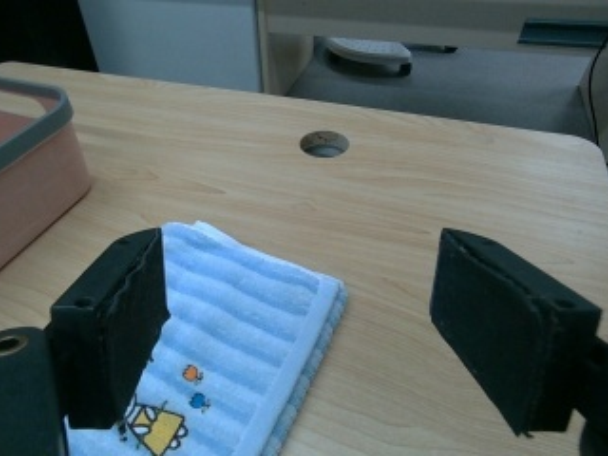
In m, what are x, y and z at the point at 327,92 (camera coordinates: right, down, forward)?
(0.094, -0.565, 1.734)

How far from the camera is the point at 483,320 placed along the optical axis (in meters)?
0.08

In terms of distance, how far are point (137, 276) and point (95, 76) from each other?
58.4 centimetres

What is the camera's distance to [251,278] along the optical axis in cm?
27.6

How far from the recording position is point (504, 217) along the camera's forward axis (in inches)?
13.53

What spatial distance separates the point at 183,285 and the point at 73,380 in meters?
0.21

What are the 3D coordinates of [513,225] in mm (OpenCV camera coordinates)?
(162, -2, 338)

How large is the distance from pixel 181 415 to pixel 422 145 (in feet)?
1.07

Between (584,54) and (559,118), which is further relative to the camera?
(559,118)

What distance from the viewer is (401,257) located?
12.31 inches

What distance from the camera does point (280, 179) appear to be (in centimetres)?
38.0

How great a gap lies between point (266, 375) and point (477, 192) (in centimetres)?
24.4

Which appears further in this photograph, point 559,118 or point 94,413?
point 559,118

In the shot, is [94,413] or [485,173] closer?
[94,413]

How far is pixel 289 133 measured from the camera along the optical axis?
1.430ft

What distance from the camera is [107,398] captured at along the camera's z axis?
0.07 meters

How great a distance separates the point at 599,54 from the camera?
118.6 centimetres

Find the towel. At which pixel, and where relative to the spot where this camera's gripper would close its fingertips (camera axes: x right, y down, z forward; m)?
(242, 306), offset (-0.038, 0.044, 0.150)
